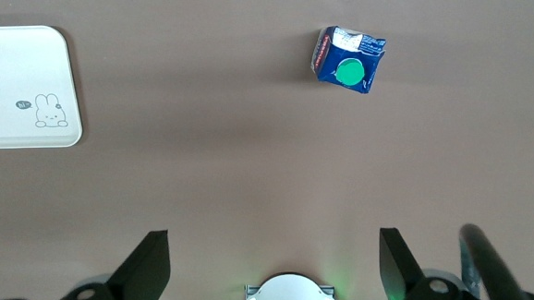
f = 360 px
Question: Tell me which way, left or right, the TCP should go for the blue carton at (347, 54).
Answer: Right.

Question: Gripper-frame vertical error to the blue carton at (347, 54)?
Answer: Up 8.8 centimetres.

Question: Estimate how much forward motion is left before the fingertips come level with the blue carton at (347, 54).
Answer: 26.6 centimetres.

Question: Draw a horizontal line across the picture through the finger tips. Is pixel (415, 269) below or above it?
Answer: Below.

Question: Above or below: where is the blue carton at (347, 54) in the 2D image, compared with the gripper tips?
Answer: Above.

